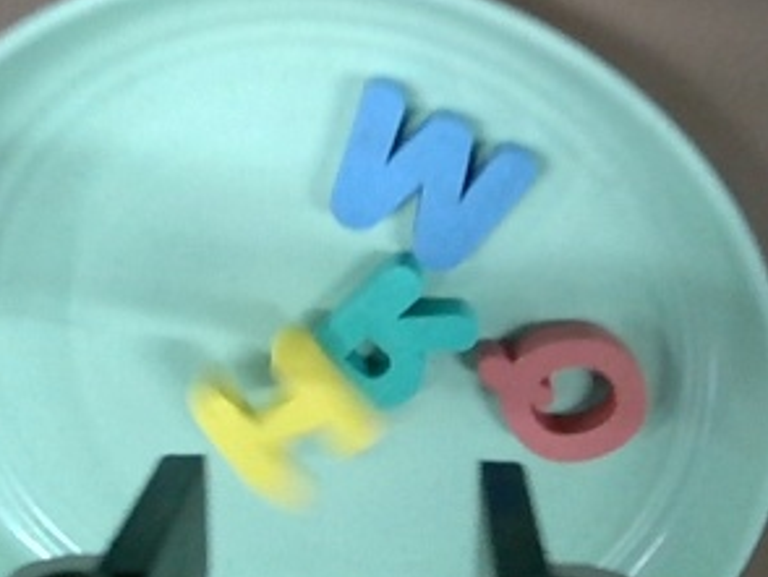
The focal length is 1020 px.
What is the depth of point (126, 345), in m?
0.235
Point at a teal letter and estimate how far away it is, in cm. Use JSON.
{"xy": [400, 327], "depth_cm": 22.0}
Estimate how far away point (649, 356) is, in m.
0.222
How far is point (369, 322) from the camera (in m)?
0.219
